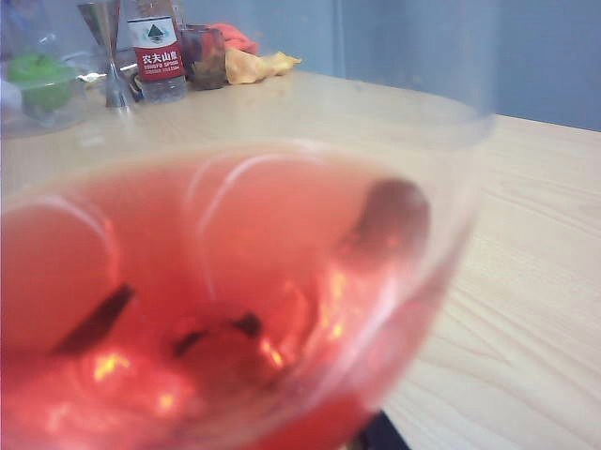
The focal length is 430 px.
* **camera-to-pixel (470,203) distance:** 35 cm
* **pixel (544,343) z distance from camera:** 21 cm
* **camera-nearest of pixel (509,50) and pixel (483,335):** pixel (483,335)
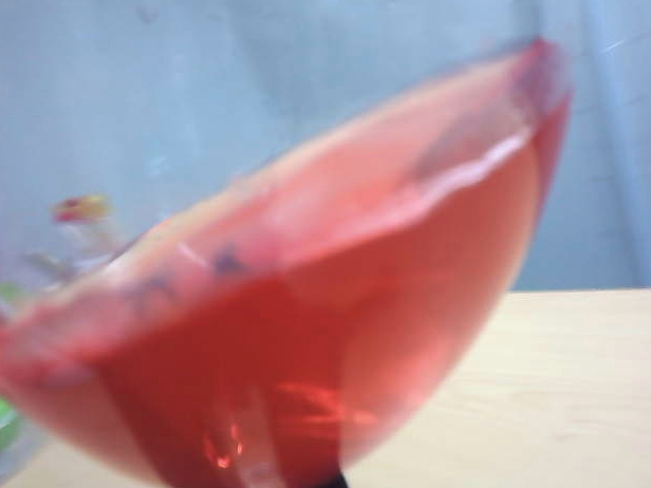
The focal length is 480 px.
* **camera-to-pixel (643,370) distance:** 39 cm
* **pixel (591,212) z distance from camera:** 164 cm
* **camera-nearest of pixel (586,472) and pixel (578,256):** pixel (586,472)
